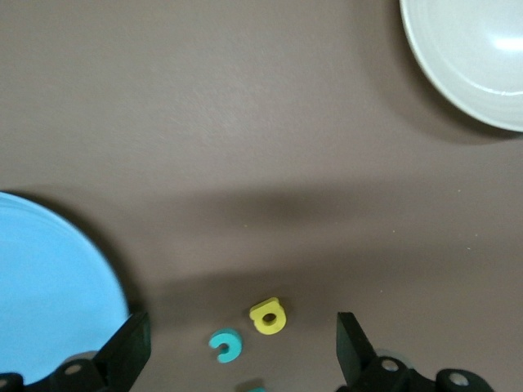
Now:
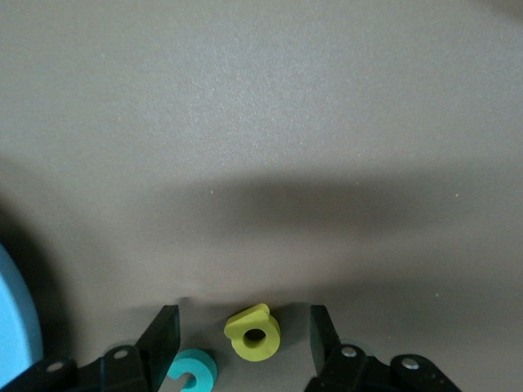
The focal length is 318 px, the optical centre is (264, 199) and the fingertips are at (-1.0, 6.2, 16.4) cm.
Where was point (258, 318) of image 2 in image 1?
[272, 306]
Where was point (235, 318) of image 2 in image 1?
[257, 307]
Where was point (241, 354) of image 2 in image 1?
[260, 329]
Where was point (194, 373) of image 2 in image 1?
[228, 343]
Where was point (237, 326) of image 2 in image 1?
[258, 312]
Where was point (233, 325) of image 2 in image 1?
[255, 311]
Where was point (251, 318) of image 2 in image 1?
[267, 306]
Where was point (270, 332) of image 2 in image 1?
[279, 315]
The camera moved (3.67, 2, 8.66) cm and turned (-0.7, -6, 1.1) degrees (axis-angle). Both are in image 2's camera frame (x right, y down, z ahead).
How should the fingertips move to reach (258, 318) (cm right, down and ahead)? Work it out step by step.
Match in image 1: (272, 306)
Lens distortion: small
Without the rotation = (272, 306) rotated by (0.7, 6, -1.1) degrees = (307, 302)
Disparity in x = 307 - 258 = 49 px
Pixels from centre = 307 - 264 = 43 px
Depth = (focal length · move right - pixels from centre · move ahead) / disparity = (318 · 3.67 - 43 · 8.66) / 49 = (1167.06 - 372.38) / 49 = 794.68 / 49 = 16.2 cm
Right of the camera = (x - centre x) · depth / focal length = (258 - 264) · 16.2 / 318 = -0.3 cm
Down from the camera = (y - centre y) · depth / focal length = (318 - 199) · 16.2 / 318 = 6.1 cm
From the fingertips = (right, down, depth) - fingertips = (-0.3, 6.1, 16.2) - (-1.0, 6.2, 16.4) = (0.7, -0.1, -0.2) cm
Would closing now pinch that exact spot? yes
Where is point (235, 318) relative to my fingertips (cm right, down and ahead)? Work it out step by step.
Match in image 1: (257, 307)
Lens distortion: small
Without the rotation = (257, 307) rotated by (0.7, 6, -1.1) degrees = (292, 303)
Disparity in x = 292 - 235 = 57 px
Pixels from centre = 292 - 264 = 28 px
Depth = (focal length · move right - pixels from centre · move ahead) / disparity = (318 · 3.67 - 28 · 8.66) / 57 = (1167.06 - 242.48) / 57 = 924.58 / 57 = 16.2 cm
Right of the camera = (x - centre x) · depth / focal length = (235 - 264) · 16.2 / 318 = -1.5 cm
Down from the camera = (y - centre y) · depth / focal length = (318 - 199) · 16.2 / 318 = 6.1 cm
From the fingertips = (right, down, depth) - fingertips = (-1.5, 6.1, 16.2) - (-1.0, 6.2, 16.4) = (-0.5, -0.1, -0.2) cm
Would closing now pinch that exact spot? yes
